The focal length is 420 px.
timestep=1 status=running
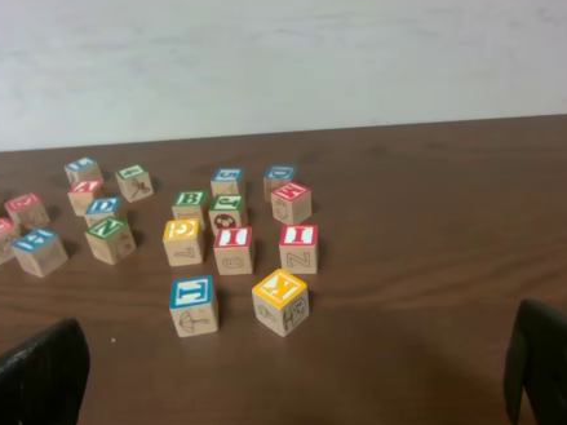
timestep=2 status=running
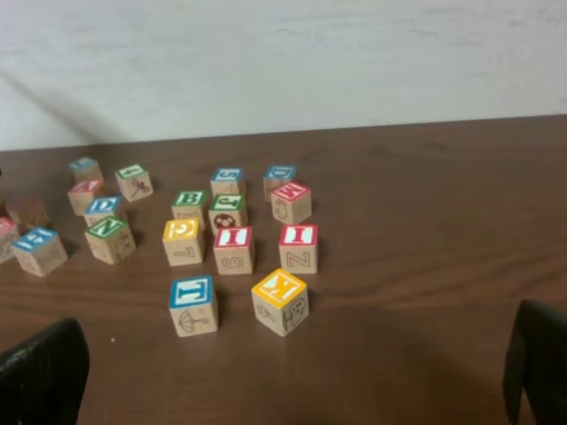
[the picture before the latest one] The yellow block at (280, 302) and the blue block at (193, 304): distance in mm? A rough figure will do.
63
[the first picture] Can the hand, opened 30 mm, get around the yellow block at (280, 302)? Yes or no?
no
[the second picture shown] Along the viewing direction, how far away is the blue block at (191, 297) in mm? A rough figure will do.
302
